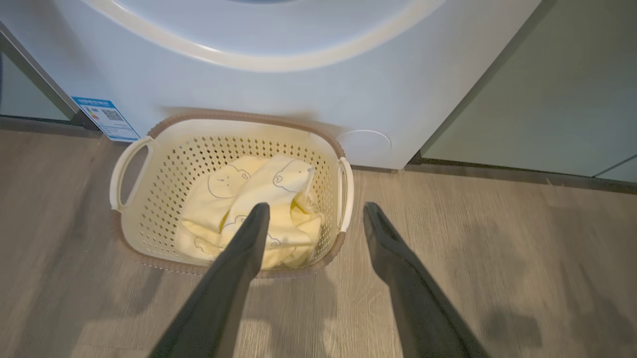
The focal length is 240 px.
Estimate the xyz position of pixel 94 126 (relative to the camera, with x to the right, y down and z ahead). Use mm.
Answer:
(-458, -100, 486)

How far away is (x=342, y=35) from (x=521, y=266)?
1.822ft

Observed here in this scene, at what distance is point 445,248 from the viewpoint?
47.8cm

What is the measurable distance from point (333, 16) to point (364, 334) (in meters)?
0.45

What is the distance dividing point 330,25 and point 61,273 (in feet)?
1.86

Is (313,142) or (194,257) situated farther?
(313,142)

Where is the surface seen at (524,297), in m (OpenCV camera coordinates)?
(0.399, 0.236, 0.448)

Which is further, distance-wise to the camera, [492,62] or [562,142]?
[562,142]

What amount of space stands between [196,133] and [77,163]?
305mm

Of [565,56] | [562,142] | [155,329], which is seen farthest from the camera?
[562,142]

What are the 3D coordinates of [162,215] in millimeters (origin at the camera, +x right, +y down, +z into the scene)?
(-239, 63, 377)

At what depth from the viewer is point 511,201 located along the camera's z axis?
1.823 feet

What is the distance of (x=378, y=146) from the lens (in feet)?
1.48

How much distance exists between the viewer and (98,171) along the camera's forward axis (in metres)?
0.48

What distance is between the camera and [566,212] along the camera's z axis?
1.838ft

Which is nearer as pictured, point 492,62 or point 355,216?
point 492,62

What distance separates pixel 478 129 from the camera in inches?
15.35

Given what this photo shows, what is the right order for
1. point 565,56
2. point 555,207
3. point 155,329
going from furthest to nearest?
point 555,207 > point 155,329 > point 565,56

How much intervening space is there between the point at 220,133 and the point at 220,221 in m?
0.17

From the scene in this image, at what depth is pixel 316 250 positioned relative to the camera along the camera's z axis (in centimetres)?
32.4

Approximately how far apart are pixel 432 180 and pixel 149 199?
21.56 inches

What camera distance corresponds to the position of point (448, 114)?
1.202 ft

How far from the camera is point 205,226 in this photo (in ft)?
1.03
